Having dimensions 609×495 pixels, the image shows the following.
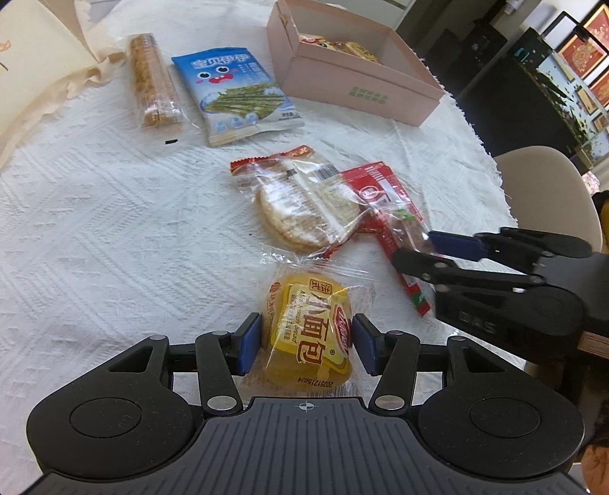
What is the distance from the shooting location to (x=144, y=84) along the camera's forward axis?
0.18 meters

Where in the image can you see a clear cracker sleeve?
(152, 82)

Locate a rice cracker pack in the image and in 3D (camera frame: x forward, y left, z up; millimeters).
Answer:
[293, 205], at (194, 8, 32)

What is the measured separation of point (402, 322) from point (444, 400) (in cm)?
15.2

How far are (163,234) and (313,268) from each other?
0.340 ft

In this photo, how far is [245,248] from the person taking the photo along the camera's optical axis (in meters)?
0.18

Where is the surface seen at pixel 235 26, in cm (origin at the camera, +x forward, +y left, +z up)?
(30.0, 9.8, 32.1)

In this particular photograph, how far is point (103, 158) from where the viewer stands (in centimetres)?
17.1

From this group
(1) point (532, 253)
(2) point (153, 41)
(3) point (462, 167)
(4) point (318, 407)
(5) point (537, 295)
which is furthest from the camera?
(3) point (462, 167)

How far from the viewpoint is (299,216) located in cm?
19.2

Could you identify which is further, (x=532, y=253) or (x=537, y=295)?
(x=532, y=253)

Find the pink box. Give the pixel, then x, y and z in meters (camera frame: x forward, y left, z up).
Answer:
(362,91), at (0.272, -0.063, 0.177)

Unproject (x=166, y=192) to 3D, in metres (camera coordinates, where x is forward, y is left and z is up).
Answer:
(0.180, 0.097, 0.043)

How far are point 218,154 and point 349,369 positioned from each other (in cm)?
17.9

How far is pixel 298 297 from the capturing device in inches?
5.13

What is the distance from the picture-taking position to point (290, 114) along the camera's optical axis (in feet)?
0.78

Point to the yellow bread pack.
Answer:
(308, 334)

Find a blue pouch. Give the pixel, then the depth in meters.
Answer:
(236,95), 0.221 meters

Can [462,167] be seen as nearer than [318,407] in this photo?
No

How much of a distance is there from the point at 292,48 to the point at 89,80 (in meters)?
0.22

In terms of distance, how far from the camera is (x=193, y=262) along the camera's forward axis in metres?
0.17

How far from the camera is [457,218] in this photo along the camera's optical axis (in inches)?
11.01
